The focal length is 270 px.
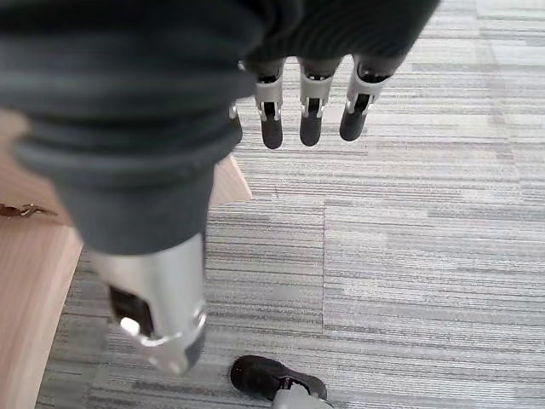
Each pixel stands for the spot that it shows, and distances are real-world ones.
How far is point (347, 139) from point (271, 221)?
397 millimetres

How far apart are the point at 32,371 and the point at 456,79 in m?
1.11

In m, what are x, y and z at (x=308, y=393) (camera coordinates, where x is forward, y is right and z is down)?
(0.447, 0.080, 0.290)

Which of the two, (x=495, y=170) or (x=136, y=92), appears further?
(x=495, y=170)

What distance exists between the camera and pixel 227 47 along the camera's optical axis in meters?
0.05

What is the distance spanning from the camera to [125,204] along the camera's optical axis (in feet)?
0.20

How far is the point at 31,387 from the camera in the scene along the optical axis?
1.619 ft

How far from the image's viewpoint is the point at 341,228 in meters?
0.57

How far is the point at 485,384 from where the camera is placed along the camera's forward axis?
46.6 centimetres

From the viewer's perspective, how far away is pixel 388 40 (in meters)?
0.08

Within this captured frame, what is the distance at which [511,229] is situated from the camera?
1.771ft

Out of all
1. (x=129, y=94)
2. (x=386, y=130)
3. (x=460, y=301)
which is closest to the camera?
(x=129, y=94)

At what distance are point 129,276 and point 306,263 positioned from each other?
0.50m

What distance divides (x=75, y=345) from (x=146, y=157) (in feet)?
2.04

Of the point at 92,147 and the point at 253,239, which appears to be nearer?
the point at 92,147

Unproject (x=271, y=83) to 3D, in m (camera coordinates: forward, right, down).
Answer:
(0.141, 0.006, -0.070)

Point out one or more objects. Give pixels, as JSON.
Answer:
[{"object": "grey floor", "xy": [426, 256]}]

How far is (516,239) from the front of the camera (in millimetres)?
533
